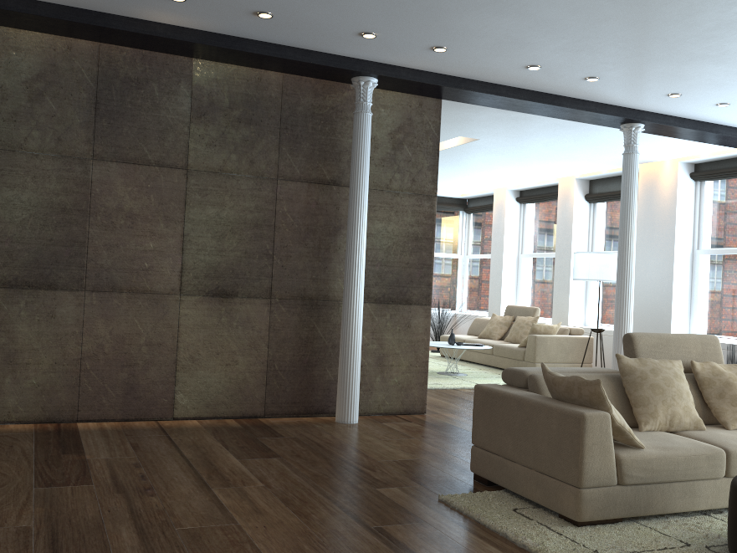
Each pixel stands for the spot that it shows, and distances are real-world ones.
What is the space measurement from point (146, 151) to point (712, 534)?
4588 millimetres

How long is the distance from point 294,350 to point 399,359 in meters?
1.00

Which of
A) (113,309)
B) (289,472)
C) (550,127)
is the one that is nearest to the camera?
(289,472)

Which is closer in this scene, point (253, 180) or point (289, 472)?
point (289, 472)

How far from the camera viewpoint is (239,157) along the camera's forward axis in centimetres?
607

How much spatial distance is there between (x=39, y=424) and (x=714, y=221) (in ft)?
27.6

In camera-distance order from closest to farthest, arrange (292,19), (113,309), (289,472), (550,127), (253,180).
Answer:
(289,472) < (292,19) < (113,309) < (253,180) < (550,127)

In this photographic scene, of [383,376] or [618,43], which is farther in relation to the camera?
[383,376]

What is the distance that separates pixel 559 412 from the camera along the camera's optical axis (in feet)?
12.6

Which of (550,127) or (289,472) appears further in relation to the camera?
(550,127)

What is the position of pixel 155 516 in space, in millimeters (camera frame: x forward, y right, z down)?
(3545, -1023, 1151)

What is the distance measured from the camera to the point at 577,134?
8516 millimetres

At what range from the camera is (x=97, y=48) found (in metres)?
5.60

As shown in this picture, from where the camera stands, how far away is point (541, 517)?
3.85m

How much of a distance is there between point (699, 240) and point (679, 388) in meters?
6.11

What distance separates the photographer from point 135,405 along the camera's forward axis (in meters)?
5.75

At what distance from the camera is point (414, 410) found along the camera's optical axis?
6777mm

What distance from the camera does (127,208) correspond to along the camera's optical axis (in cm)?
571

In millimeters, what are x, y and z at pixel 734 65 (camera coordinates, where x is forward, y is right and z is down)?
(5780, 2819, -1627)

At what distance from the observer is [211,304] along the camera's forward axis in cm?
599

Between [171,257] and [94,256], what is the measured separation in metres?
0.58

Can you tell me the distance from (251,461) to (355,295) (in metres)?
1.89

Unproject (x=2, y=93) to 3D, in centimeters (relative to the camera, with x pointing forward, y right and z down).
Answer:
(533, -267, -134)
